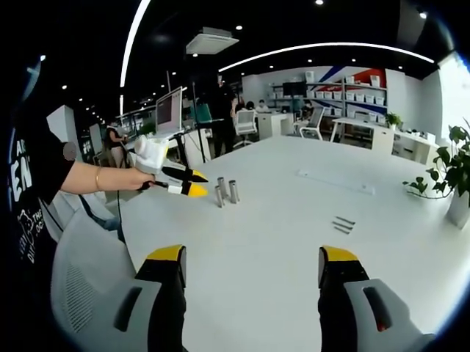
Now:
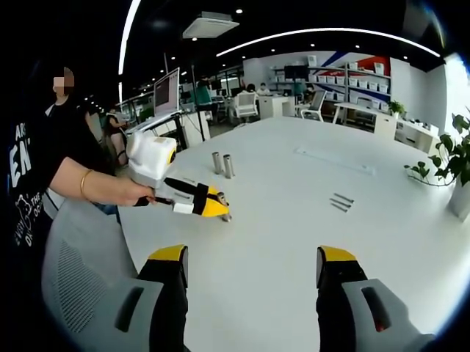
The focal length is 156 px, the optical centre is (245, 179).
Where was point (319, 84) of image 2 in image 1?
[316, 100]
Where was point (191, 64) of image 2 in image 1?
[192, 80]
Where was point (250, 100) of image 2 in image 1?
[249, 118]
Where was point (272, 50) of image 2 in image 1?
[271, 66]
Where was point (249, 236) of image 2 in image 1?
[256, 261]
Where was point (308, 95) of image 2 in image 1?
[306, 112]
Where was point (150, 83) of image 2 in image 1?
[150, 97]
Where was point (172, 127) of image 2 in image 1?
[172, 144]
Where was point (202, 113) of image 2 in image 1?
[202, 130]
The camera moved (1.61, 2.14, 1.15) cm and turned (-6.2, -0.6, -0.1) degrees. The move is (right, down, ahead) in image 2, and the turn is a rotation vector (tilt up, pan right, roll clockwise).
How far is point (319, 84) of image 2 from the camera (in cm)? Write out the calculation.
In image 1: (316, 100)
Lens distortion: too large to triangulate
Estimated depth ≈ 416.5 cm
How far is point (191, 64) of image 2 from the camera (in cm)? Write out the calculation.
In image 1: (192, 80)
Lens distortion: too large to triangulate
Estimated depth ≈ 151.9 cm
